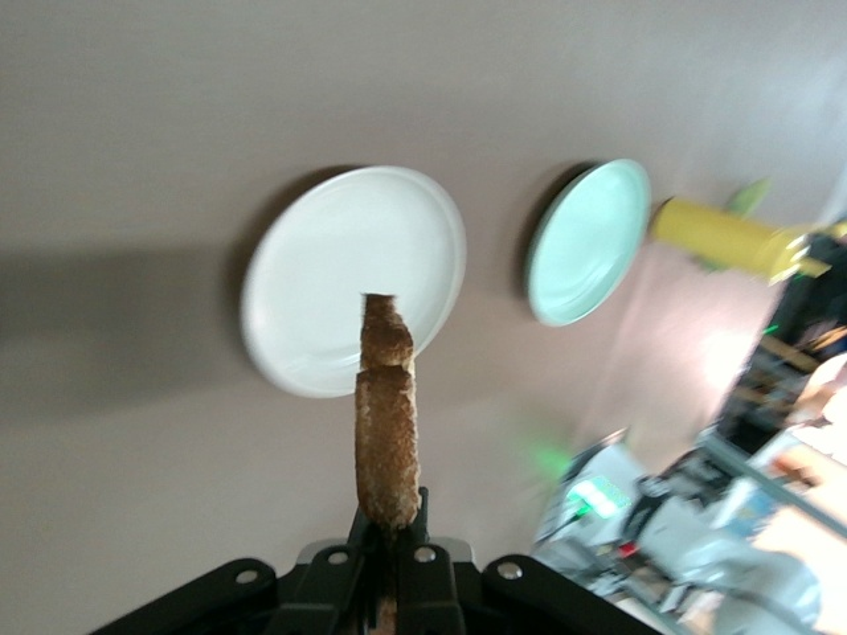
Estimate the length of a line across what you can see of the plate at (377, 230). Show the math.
Physical span ≈ 20.3 cm
Edges: (245, 343), (458, 214)
Span in pixels = √((458 - 245)² + (343 - 214)²) = 249 px
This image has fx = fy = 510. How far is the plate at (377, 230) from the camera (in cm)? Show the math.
Depth = focal length × physical span / span in pixels = 510 × 20.3 / 249 = 41.6 cm
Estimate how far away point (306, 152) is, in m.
0.356
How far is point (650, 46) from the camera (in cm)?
53.6
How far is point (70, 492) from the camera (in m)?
0.362
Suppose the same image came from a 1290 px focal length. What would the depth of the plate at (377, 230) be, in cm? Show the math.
Depth = focal length × physical span / span in pixels = 1290 × 20.3 / 249 = 105.2 cm
